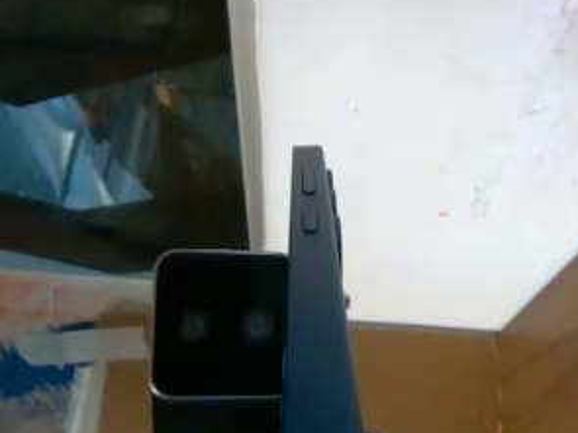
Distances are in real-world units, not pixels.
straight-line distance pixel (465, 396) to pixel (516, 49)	614 mm.
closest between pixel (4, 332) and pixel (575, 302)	Pixel (575, 302).
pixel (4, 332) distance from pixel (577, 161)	808 mm.
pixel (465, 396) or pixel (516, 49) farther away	Pixel (465, 396).
